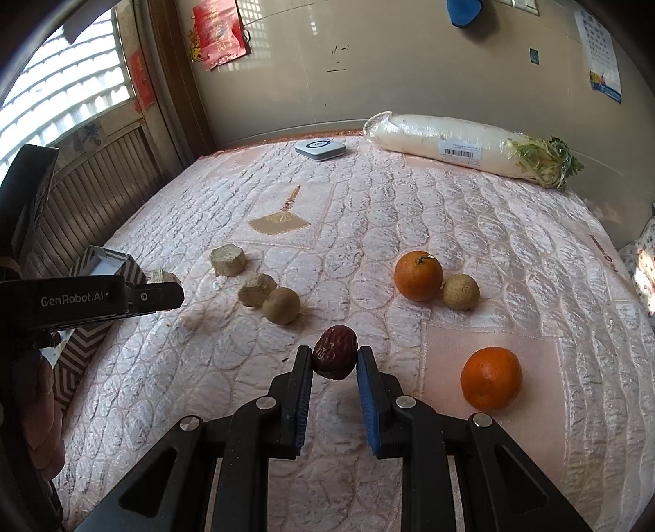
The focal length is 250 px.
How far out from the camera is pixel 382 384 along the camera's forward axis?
0.09m

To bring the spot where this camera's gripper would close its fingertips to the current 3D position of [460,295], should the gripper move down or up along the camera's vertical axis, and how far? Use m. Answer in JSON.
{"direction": "up", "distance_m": 0.034}

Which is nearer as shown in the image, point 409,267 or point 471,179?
point 409,267

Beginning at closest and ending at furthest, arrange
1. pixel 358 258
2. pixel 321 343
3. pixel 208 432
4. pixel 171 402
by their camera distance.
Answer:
pixel 208 432
pixel 321 343
pixel 171 402
pixel 358 258

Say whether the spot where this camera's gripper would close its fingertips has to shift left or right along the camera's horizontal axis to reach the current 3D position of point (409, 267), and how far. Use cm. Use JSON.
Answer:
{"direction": "right", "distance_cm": 4.9}

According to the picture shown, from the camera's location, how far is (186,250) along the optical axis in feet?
0.84

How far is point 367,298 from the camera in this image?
17.3 centimetres

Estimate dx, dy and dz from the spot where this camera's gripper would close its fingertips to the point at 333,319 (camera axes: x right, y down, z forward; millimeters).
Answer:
(2, -18, 37)

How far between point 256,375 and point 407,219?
0.619 feet

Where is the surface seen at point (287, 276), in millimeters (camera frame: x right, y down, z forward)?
(-33, -11, 199)

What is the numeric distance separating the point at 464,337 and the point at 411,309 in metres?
0.04

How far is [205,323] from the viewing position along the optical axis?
0.594 ft

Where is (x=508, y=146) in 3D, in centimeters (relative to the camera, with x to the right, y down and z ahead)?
(22.7, -18.3, 22.0)

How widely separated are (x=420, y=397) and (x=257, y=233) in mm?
214

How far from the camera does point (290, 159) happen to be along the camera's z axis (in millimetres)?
395

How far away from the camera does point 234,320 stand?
0.585 ft

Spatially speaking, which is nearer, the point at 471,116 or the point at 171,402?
the point at 171,402

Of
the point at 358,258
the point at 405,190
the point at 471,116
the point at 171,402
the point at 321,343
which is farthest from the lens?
the point at 471,116

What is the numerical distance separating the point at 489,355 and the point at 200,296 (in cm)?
21.8

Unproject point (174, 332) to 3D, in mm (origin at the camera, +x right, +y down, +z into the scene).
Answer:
(-129, 35, 180)

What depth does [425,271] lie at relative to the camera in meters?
0.15

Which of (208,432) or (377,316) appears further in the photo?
(377,316)

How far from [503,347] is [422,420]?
0.10m

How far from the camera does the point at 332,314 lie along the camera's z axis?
6.67 inches

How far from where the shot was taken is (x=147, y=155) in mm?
515

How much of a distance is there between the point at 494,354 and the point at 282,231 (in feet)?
0.70

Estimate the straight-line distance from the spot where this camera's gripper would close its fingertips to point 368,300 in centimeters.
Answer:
5.8
